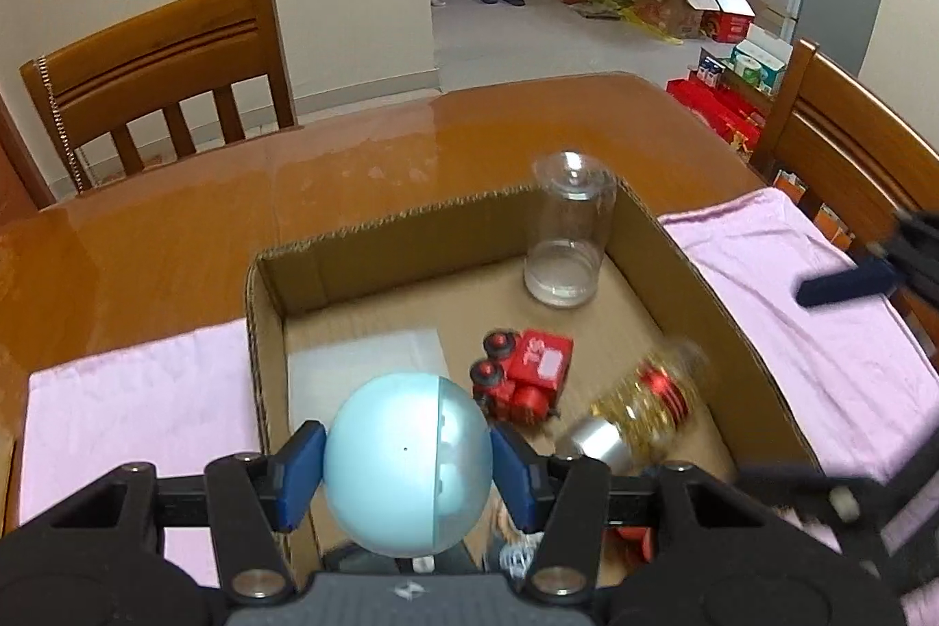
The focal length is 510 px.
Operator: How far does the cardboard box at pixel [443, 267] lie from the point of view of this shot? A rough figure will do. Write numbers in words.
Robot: Thirty-five centimetres
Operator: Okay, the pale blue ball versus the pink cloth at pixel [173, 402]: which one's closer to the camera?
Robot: The pale blue ball
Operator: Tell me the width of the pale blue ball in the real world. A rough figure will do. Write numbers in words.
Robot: Five centimetres
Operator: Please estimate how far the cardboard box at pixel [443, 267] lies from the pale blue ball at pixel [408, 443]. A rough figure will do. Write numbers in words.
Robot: Twenty-three centimetres
